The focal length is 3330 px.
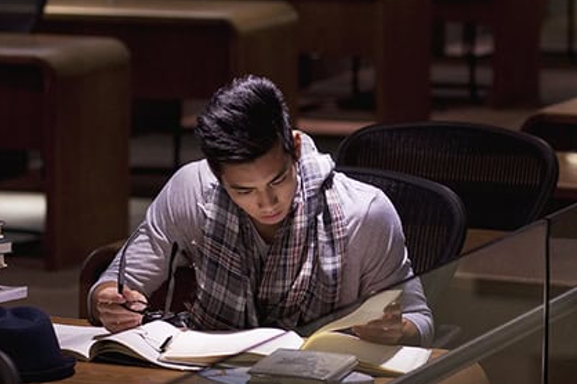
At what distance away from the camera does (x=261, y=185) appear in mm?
6015

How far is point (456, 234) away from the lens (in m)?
6.71

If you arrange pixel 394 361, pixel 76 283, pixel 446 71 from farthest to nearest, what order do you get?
pixel 446 71, pixel 76 283, pixel 394 361

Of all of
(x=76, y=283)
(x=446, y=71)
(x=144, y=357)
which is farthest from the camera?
(x=446, y=71)

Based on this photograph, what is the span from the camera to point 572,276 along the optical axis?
4708 mm

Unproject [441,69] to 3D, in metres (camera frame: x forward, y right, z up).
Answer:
(20.13, 0.92, 0.74)

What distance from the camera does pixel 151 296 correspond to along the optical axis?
6475 millimetres

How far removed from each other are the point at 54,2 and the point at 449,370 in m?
10.1

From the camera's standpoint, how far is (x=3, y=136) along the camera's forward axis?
1182cm

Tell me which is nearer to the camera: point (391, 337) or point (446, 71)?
point (391, 337)

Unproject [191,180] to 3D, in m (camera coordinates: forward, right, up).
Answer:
(6.30, -0.18, 0.02)

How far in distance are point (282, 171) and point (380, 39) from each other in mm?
9274

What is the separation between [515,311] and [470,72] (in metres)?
14.0

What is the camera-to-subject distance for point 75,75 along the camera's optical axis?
11.8 metres

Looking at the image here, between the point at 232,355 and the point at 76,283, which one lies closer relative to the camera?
the point at 232,355

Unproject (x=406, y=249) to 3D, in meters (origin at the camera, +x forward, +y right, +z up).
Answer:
(6.65, 0.24, -0.11)

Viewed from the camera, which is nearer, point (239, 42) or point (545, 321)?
point (545, 321)

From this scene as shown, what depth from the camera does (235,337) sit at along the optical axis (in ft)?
18.9

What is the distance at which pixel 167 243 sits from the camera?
20.9 ft

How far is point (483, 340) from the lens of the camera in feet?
14.1

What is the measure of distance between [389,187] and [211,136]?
1.03 meters

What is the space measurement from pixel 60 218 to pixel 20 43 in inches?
28.1

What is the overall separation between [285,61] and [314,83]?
4842 millimetres
